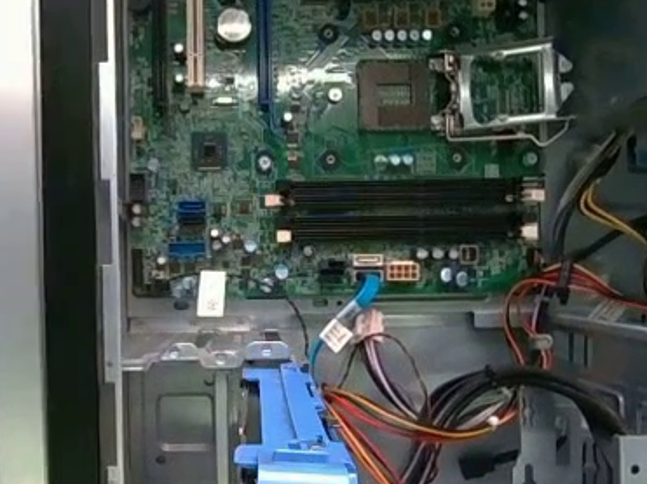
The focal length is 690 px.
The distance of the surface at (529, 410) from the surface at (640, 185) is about 6 inches.
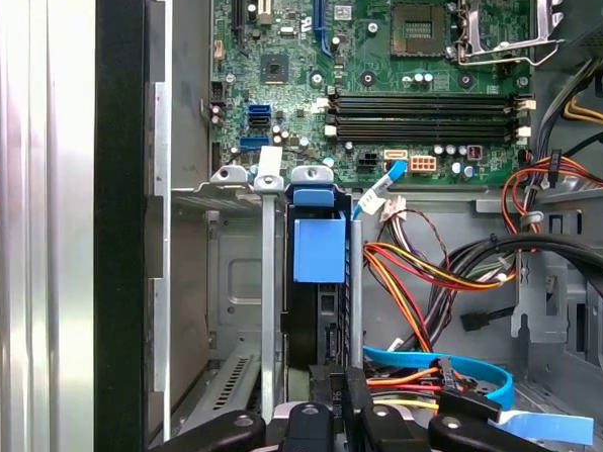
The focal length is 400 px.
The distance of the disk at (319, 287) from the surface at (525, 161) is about 9 inches.
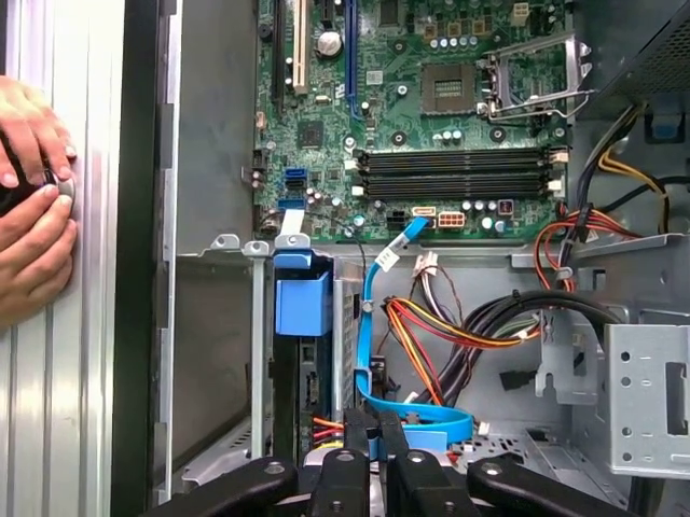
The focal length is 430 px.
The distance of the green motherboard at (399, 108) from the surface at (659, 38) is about 7 inches.
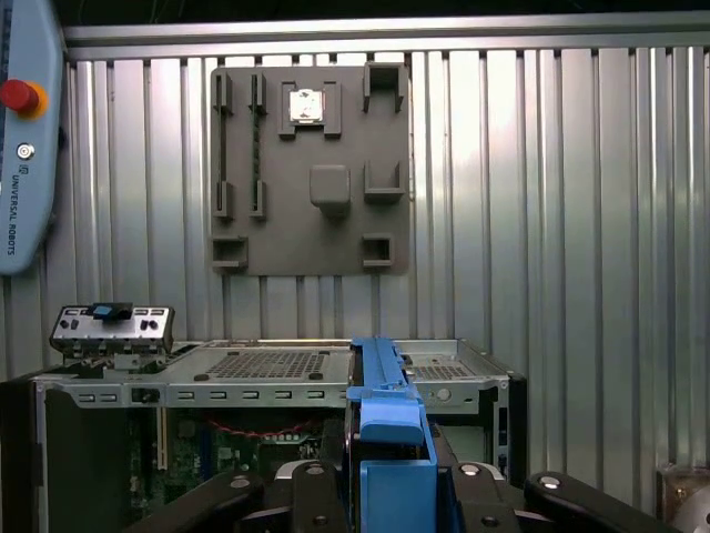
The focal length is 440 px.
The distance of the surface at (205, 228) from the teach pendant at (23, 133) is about 8 inches.
